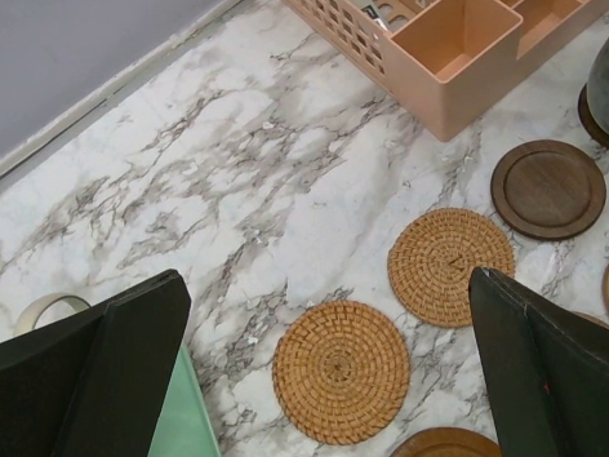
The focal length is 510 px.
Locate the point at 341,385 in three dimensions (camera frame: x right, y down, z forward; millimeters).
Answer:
(28, 119, 385)

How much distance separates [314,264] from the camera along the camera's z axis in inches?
17.01

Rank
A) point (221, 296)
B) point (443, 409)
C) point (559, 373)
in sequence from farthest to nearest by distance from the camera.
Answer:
1. point (221, 296)
2. point (443, 409)
3. point (559, 373)

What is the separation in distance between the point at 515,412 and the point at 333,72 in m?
0.437

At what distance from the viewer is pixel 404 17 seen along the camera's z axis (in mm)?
497

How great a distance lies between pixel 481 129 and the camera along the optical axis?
0.435 meters

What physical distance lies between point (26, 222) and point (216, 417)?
0.287m

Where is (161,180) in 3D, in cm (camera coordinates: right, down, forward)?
(-13.8, -4.7, 50.5)

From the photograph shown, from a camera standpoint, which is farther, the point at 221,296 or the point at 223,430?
the point at 221,296

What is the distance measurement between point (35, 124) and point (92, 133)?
0.226 feet

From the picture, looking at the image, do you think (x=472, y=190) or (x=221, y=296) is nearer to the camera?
(x=472, y=190)

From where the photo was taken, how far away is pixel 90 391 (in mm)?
98

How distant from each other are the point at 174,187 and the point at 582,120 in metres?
0.376

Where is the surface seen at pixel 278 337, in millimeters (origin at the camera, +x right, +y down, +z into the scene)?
(-21, 88, 418)

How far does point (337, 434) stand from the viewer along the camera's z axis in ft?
1.227

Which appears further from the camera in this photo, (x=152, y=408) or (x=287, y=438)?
(x=287, y=438)

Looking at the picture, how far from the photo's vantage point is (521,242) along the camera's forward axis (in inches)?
15.40

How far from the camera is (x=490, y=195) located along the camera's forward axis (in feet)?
1.341

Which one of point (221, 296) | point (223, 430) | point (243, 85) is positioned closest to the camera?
point (223, 430)

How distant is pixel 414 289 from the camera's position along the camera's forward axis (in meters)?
0.396

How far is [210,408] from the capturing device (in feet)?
1.351

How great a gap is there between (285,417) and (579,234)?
270 mm

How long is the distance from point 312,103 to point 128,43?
8.81 inches
